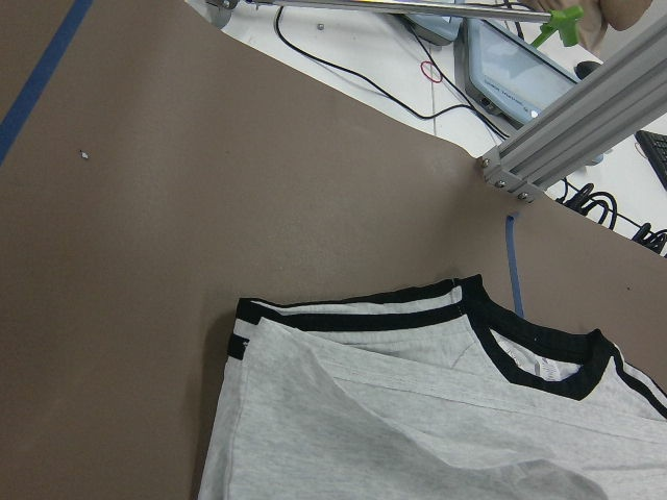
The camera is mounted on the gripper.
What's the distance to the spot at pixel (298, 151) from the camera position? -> About 37.9 cm from the camera.
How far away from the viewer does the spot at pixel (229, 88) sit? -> It's 37.2 cm away.
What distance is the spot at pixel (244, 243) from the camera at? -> I'd estimate 31.9 cm.
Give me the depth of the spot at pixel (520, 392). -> About 38.4 cm from the camera.
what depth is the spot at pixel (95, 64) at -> The camera is 32.0 cm from the spot at pixel (95, 64).
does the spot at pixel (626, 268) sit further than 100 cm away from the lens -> no
